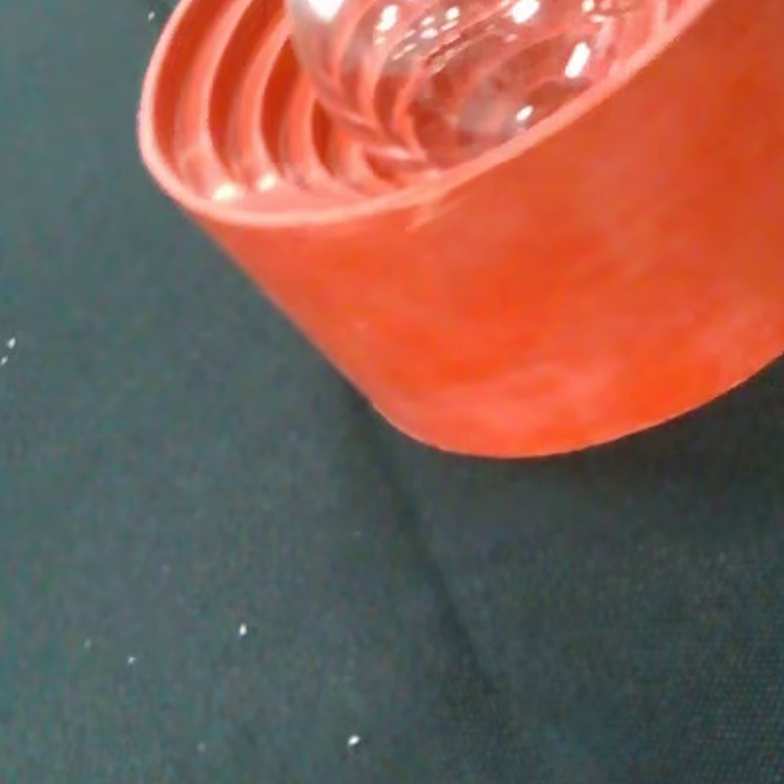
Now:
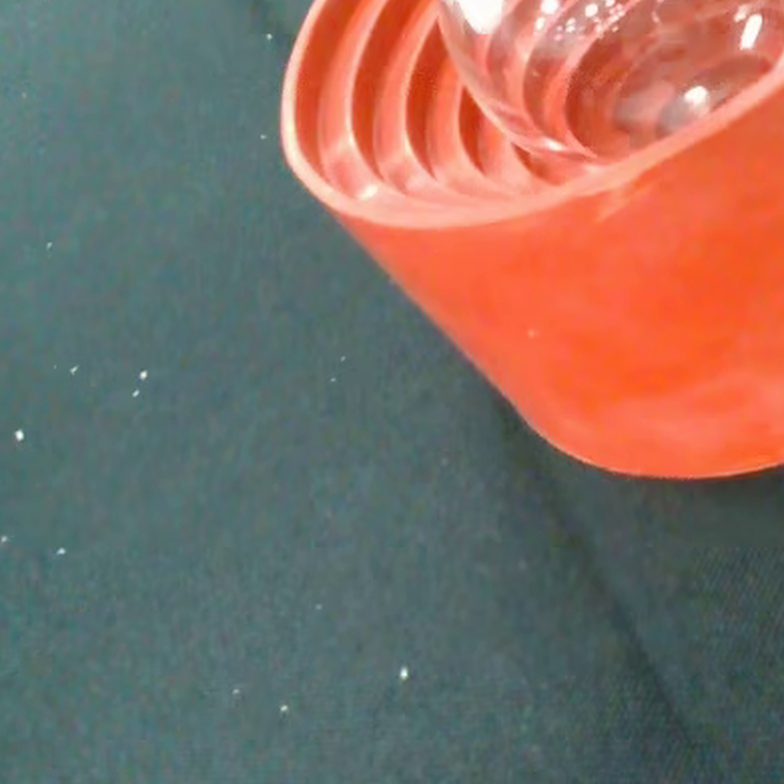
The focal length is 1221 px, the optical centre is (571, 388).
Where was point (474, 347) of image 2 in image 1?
[314, 333]
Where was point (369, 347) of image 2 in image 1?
[230, 326]
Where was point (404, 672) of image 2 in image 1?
[243, 629]
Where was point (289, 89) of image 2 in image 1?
[149, 89]
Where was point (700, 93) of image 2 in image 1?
[526, 112]
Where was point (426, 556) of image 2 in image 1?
[270, 522]
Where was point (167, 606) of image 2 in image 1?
[26, 564]
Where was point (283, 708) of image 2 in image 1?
[131, 660]
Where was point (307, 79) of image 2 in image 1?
[167, 80]
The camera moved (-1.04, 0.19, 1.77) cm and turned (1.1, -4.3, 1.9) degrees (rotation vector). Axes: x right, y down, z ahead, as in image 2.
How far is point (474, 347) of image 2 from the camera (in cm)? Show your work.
Same point in image 1: (314, 333)
Lens distortion: small
Without the rotation = (314, 333) rotated by (-1.1, 4.3, -1.9) degrees = (407, 364)
Disparity in x = 407 - 474 = -67 px
Pixels from centre = 407 - 571 = -164 px
Depth = (focal length × move right - pixels from centre × move ahead) / disparity = (1221 × (-1.04) - (-164) × 1.77) / (-67) = (-1269.84 - (-290.28)) / (-67) = -979.56 / (-67) = 14.6 cm
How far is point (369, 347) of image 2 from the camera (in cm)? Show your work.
Same point in image 1: (230, 326)
Lens distortion: small
Without the rotation = (230, 326) rotated by (-1.1, 4.3, -1.9) degrees = (326, 360)
Disparity in x = 326 - 369 = -43 px
Pixels from centre = 326 - 571 = -245 px
Depth = (focal length × move right - pixels from centre × move ahead) / disparity = (1221 × (-1.04) - (-245) × 1.77) / (-43) = (-1269.84 - (-433.65)) / (-43) = -836.19 / (-43) = 19.4 cm
